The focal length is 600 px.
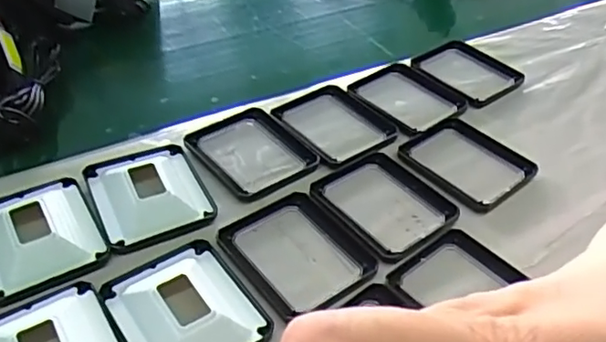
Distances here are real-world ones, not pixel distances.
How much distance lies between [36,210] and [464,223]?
10.36 inches

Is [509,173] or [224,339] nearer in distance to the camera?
[224,339]

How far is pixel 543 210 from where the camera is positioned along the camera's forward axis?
401mm

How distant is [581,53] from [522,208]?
9.88 inches

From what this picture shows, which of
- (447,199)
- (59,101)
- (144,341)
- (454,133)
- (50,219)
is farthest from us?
(59,101)

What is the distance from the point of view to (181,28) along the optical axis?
0.594 meters

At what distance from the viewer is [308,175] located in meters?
0.409

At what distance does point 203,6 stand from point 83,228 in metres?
0.335

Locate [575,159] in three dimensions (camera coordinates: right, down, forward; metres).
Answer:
(0.205, -0.009, 0.448)

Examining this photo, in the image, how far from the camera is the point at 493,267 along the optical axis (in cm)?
35.8

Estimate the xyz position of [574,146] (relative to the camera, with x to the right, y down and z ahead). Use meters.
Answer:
(0.210, -0.019, 0.460)

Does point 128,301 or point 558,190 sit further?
point 558,190

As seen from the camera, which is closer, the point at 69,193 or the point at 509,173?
the point at 69,193

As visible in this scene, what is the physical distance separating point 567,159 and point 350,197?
17.5cm

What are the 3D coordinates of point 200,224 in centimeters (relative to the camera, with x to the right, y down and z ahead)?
(-6.4, 3.3, 37.0)

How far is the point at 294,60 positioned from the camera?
552mm

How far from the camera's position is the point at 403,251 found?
361 mm

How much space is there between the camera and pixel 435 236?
14.52 inches

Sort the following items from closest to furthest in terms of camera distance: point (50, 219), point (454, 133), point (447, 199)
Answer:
point (50, 219) → point (447, 199) → point (454, 133)

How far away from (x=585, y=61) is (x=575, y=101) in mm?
78

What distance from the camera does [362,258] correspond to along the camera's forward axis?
14.00 inches

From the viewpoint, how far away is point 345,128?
456 millimetres

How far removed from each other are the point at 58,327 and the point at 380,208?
204 mm
